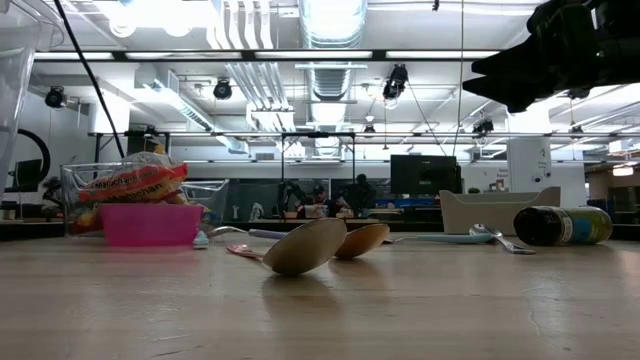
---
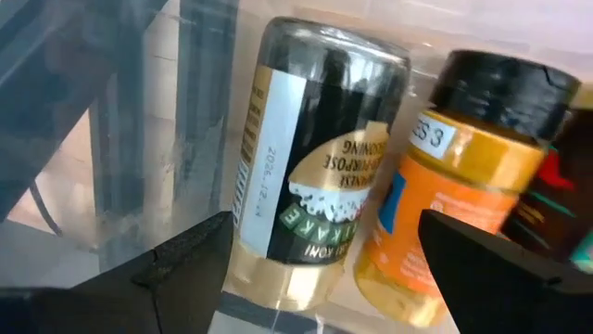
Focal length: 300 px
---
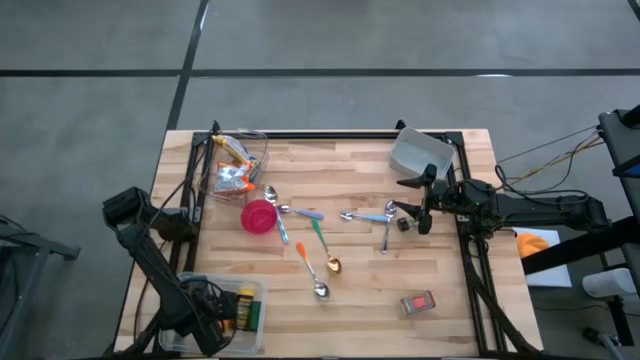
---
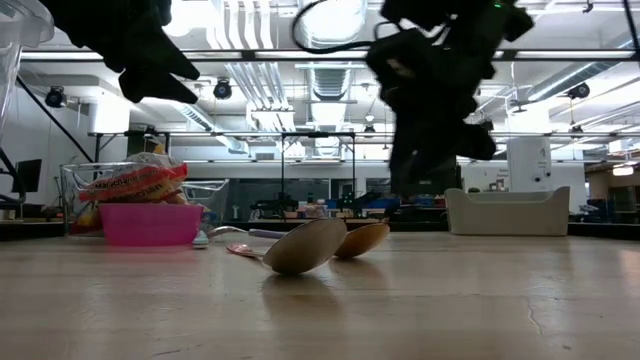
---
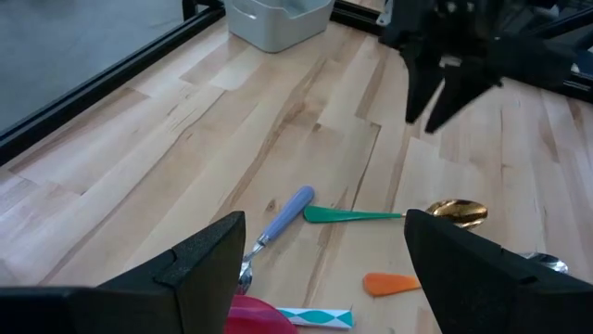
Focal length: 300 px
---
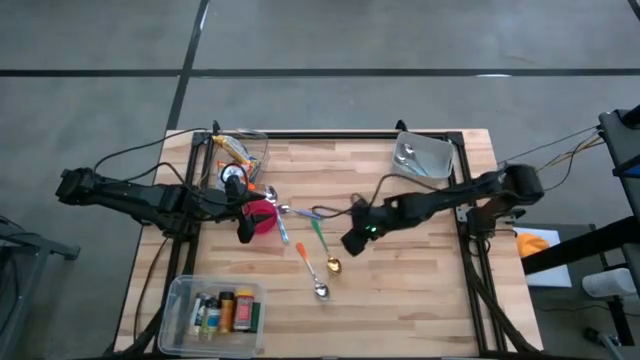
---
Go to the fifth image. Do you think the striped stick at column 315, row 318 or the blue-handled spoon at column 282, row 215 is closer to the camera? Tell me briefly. The nearer one is the striped stick.
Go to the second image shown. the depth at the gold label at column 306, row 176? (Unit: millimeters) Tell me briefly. It's about 109 mm away.
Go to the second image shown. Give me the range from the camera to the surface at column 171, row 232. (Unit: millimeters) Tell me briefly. Roughly 215 mm.
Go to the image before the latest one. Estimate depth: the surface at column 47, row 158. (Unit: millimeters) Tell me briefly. Approximately 332 mm.
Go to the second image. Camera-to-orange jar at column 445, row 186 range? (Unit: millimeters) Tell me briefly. Roughly 112 mm from the viewpoint.
